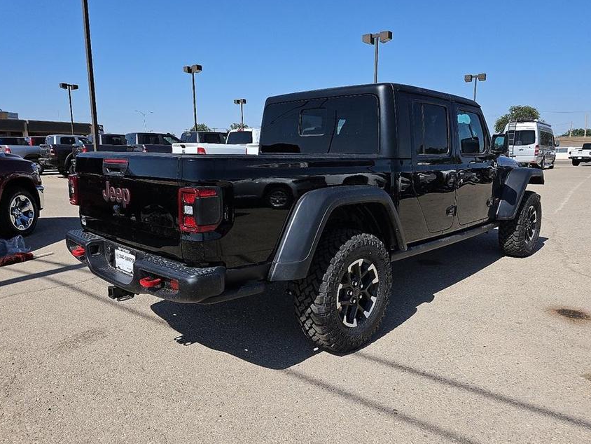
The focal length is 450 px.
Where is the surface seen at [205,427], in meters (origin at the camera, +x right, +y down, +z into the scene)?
(-0.49, 1.12, 2.46)

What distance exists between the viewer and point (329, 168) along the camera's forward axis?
3.18 meters

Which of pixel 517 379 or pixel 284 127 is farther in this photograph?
pixel 284 127

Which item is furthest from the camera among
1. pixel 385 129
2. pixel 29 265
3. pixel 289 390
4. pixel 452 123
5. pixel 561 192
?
pixel 561 192

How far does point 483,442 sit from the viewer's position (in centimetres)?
230

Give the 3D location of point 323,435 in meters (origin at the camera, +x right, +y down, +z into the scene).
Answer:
(0.15, 1.13, 2.38)

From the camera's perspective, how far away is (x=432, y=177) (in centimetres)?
412

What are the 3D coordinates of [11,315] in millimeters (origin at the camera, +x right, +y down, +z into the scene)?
(-2518, 829, 4046)

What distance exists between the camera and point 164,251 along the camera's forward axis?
283cm

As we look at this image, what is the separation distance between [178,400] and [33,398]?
0.88 meters

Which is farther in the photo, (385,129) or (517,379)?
(385,129)

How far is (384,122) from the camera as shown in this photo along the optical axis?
375 cm

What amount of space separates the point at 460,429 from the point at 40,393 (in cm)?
249

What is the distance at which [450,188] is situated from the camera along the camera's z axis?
14.5ft

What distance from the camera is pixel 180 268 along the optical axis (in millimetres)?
2662

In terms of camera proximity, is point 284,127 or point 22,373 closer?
point 22,373

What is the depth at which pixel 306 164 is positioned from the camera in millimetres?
3026

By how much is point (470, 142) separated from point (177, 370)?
12.1 ft

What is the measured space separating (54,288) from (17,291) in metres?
0.34

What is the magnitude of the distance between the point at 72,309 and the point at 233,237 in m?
2.36

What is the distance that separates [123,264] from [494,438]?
98.4 inches

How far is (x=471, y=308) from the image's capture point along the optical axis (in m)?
4.18

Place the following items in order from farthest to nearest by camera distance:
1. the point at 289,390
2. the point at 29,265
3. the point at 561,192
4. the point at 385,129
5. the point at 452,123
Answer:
the point at 561,192, the point at 29,265, the point at 452,123, the point at 385,129, the point at 289,390
